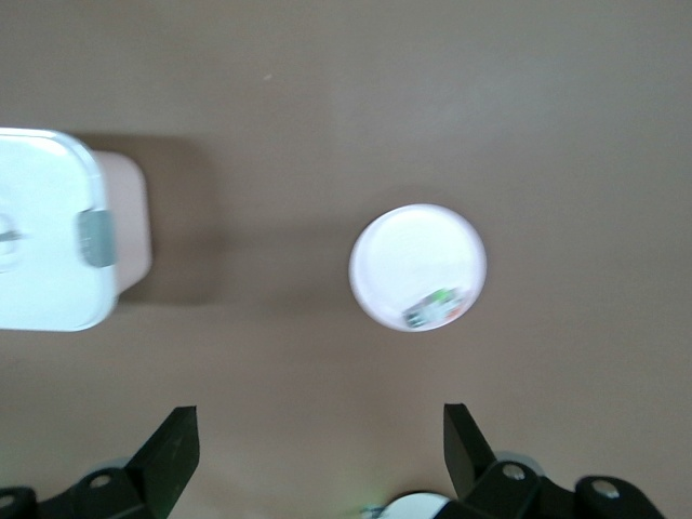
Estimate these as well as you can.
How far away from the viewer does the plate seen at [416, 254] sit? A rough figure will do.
24 inches.
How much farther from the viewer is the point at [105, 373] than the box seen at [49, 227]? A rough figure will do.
9 inches.
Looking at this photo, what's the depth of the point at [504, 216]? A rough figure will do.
23 inches.
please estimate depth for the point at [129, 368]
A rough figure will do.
27 inches.
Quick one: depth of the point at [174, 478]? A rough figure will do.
5 inches.
